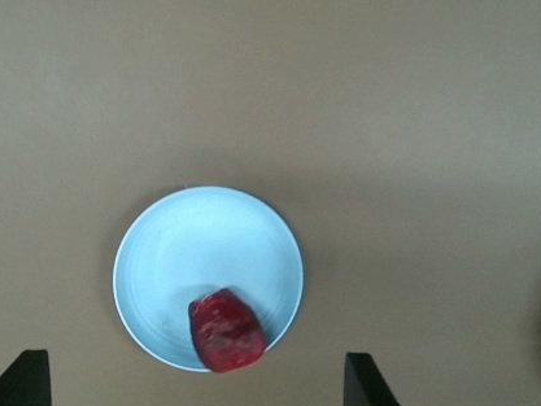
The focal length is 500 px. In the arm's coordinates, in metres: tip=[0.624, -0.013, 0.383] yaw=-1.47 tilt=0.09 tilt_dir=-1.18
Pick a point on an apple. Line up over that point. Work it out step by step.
Apple: pixel (225, 330)
Spot straight below the gripper: (188, 229)
Offset right in the image ≈ 0.033 m
Offset up in the image ≈ -0.093 m
Image right, in the arm's axes = (cos(yaw), sin(yaw)) = (cos(-1.47), sin(-1.47)) = (0.101, -0.995)
Image up, in the arm's axes = (-sin(yaw), cos(yaw)) = (0.995, 0.101)
Move = offset right × image right + offset up × image up = 0.033 × (0.101, -0.995) + (-0.093) × (0.995, 0.101) = (-0.089, -0.042) m
New position = tip + move = (0.624, -0.013) + (-0.089, -0.042) = (0.535, -0.055) m
Length of the move = √((-0.089)² + (-0.042)²) = 0.098 m
Lined up before moving (within 0.02 m)? 0.098 ≥ 0.02, so no
